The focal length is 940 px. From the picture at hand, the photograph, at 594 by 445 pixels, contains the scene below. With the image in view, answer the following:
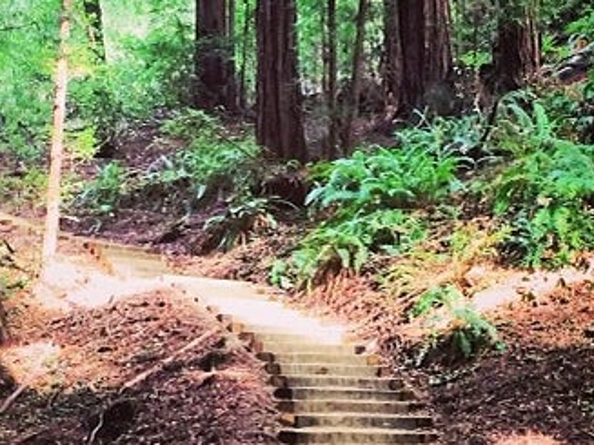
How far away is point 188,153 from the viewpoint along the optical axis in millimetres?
16911

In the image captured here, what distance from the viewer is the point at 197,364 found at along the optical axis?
8.19 meters

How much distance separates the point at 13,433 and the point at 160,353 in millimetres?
1583

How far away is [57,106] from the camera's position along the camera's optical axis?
1121 centimetres

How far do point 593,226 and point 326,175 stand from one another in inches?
178

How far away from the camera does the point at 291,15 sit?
14.1 m

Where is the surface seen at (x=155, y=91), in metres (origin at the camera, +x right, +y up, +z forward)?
(-3.25, 3.00, 21.42)

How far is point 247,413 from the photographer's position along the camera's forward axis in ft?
23.0

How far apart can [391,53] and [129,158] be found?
577 cm

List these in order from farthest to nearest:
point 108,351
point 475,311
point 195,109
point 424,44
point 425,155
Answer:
point 195,109 → point 424,44 → point 425,155 → point 108,351 → point 475,311

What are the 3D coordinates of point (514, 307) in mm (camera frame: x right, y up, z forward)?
(1907, -747, 8191)

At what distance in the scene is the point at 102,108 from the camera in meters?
20.6

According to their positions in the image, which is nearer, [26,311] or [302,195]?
[26,311]

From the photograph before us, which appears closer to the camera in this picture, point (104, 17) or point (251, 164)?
point (251, 164)

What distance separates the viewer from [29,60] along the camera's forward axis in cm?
1211

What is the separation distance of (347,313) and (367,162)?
308 centimetres

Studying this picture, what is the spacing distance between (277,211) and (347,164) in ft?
5.79

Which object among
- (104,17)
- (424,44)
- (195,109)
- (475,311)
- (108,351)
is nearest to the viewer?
(475,311)

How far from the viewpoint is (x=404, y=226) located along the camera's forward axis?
1023 cm

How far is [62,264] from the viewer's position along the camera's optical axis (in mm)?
12186

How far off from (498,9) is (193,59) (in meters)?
9.33

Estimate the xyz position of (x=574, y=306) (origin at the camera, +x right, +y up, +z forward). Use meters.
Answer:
(2.32, -0.70, 7.83)

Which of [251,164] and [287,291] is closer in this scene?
[287,291]
